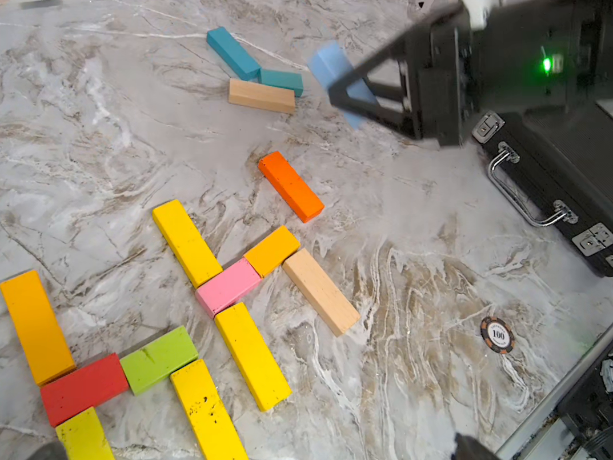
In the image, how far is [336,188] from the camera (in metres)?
0.486

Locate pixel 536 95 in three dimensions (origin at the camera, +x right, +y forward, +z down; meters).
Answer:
(0.125, 0.233, -0.070)

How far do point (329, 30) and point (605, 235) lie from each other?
1.561ft

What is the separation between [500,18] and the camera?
0.233 m

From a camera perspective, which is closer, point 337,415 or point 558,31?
point 558,31

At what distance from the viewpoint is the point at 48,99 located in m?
0.408

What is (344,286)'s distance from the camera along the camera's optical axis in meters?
0.423

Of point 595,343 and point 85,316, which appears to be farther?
point 595,343

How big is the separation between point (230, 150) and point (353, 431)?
312 millimetres

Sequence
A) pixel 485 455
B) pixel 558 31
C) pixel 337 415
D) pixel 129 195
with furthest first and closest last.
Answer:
1. pixel 129 195
2. pixel 337 415
3. pixel 558 31
4. pixel 485 455

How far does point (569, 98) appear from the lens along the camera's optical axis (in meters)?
0.232

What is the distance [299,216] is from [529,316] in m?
0.294

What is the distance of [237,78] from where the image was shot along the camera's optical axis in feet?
1.724

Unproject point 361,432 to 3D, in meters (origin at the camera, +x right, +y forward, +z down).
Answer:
(0.048, 0.354, 0.173)

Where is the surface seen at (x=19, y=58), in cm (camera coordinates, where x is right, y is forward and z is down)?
(-34.0, 42.1, -19.0)

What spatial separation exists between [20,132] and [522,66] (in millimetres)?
447

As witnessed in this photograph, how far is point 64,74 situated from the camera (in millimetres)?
432

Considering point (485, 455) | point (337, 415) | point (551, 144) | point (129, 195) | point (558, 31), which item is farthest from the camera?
point (551, 144)

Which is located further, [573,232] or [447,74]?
[573,232]

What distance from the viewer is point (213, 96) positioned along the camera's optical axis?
493 mm

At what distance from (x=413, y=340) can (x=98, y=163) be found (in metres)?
0.379

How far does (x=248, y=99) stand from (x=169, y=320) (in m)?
0.287

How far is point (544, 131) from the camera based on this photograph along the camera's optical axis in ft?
1.854
